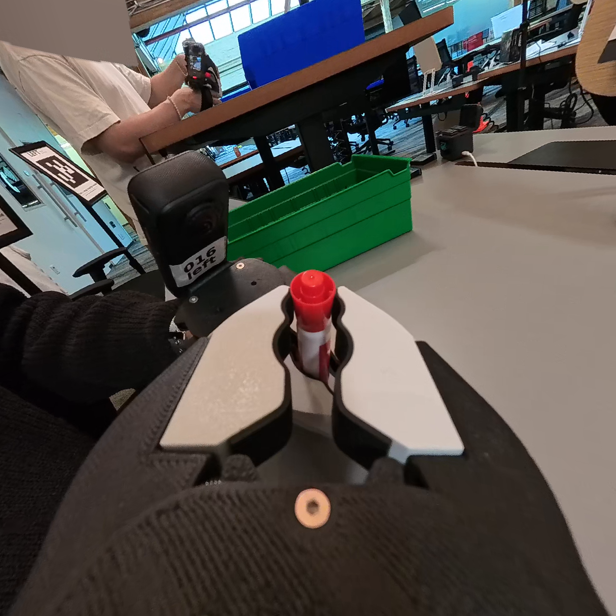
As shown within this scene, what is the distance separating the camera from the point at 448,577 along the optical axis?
0.140ft

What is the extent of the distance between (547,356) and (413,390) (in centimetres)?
19.9

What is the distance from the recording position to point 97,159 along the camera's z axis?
2.980ft

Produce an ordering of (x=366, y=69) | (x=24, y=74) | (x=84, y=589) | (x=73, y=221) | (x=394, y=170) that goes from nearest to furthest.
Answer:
(x=84, y=589)
(x=394, y=170)
(x=366, y=69)
(x=24, y=74)
(x=73, y=221)

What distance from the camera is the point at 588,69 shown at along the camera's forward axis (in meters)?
0.256

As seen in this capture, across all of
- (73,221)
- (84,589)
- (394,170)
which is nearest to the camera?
(84,589)

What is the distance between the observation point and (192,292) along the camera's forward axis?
0.200 metres

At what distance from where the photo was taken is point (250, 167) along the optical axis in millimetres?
1815

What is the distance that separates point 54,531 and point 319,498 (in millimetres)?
46

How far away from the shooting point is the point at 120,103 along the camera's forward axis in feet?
2.895

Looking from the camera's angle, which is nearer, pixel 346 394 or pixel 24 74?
pixel 346 394

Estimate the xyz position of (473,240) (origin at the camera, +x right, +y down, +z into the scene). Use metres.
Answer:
(0.211, -0.085, 0.365)

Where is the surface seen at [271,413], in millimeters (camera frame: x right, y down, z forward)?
(-9, 26, 72)

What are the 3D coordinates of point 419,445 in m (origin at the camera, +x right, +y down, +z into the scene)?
(0.025, 0.031, 0.065)

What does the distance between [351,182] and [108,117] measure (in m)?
0.702

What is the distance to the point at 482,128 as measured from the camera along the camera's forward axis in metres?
2.406

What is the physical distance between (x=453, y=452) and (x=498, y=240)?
36.2 cm

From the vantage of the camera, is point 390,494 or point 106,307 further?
point 106,307

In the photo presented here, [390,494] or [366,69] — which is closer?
[390,494]

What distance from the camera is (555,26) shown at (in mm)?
4159

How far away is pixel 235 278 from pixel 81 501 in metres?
0.161

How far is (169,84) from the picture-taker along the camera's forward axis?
3.410 ft

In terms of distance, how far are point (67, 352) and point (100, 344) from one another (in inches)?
1.12
